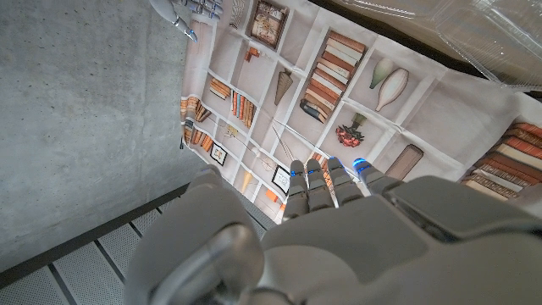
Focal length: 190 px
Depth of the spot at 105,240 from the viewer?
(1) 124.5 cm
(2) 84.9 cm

1

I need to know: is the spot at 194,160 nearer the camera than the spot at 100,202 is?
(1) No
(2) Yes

1

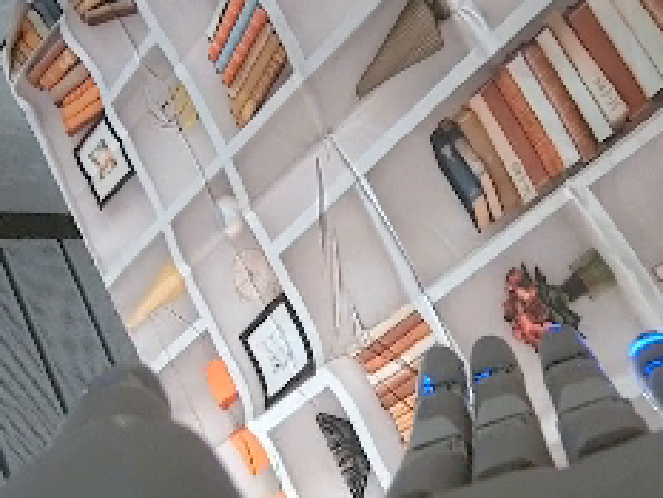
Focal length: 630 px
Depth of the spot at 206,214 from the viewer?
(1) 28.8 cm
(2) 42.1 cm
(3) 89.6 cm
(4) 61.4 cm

3

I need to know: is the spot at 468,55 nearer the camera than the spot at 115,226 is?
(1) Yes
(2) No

1

